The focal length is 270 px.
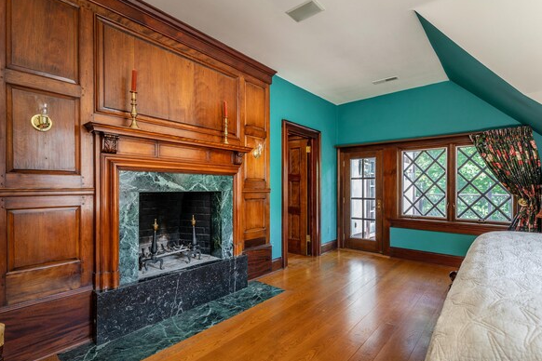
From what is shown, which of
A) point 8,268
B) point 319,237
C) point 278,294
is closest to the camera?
point 8,268

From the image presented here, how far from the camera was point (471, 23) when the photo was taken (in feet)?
7.09

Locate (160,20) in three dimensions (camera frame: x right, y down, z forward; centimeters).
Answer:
(-101, -146, 254)

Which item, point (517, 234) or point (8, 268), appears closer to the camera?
point (8, 268)

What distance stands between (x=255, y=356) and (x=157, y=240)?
1763 mm

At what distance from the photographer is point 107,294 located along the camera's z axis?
2.10 metres

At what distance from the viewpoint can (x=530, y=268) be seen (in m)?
1.35

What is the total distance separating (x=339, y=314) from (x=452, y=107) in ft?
11.2

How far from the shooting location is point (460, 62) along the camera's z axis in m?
2.89

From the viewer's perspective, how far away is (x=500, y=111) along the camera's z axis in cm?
358

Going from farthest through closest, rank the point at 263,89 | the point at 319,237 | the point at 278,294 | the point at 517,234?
1. the point at 319,237
2. the point at 263,89
3. the point at 278,294
4. the point at 517,234

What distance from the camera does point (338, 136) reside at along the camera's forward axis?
5.15 m

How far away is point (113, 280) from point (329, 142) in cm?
393

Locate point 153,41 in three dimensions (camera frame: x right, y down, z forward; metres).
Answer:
(-1.08, -1.28, 2.54)

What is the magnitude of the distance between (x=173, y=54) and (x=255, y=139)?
4.37 feet

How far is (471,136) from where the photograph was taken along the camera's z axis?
3.77 meters

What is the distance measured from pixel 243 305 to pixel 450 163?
358 cm

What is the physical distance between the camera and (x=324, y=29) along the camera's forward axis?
2713 mm

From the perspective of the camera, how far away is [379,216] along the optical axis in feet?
15.4

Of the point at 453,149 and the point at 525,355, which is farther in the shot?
the point at 453,149

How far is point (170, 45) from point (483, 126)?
160 inches

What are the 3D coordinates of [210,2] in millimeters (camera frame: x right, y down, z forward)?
(-506, -1504, 2338)
